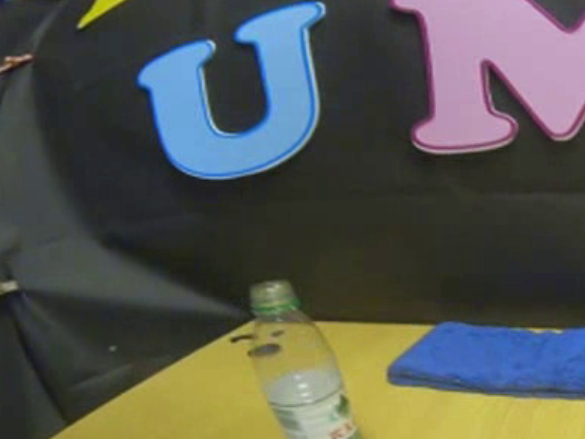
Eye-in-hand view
Given the spot at (169, 248) and the black cloth wall at pixel (523, 228), return the one closer to the camera. Reply in plain English.
Answer: The black cloth wall at pixel (523, 228), I think.
What's the camera depth reading for the folded blue towel at pixel (539, 362)? No need to be exact. Reply in plain English.
Answer: The camera is 429 millimeters from the folded blue towel at pixel (539, 362).
I'm checking: the spot at (217, 311) further than 300 millimeters from the camera? (yes/no)
Answer: Yes
Is the spot at (401, 225) at a shallower depth than the spot at (539, 112)? (yes/no)
Answer: No
How far into the scene is the spot at (552, 426), counting from the camera? No need to be exact. Reply in plain English.
Answer: Maybe 326 millimeters.
In this picture, how far from the camera is the spot at (502, 113)? No need to be exact. Reply in plain English.
Answer: It's roughly 446 millimeters from the lens.
